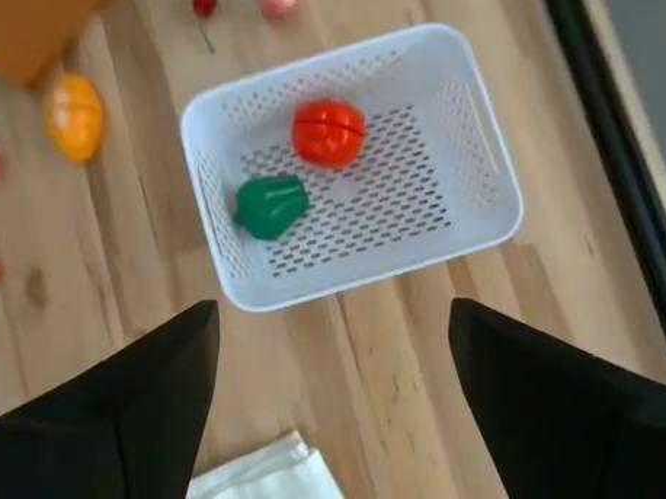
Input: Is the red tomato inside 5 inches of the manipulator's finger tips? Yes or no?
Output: No.
